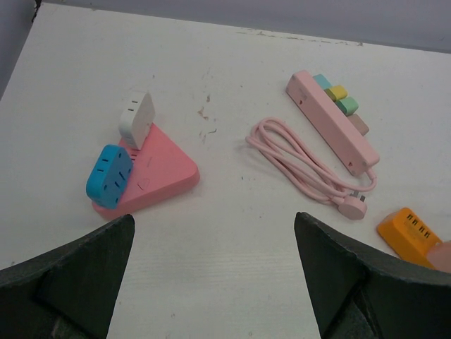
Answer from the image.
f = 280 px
For the longest reach from an image edge to the blue plug at pixel (110, 174), should the arm enter from the left or right edge?
Answer: right
In an image editor, if I drag the gripper horizontally until it overlaps the pink triangular socket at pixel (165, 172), which direction, right or left, do I drag?
Answer: left
A graduated filter darkens the photo progressively toward its top edge. Which of the blue plug at pixel (110, 174) or the white plug at pixel (137, 118) gets darkened more?
Answer: the white plug
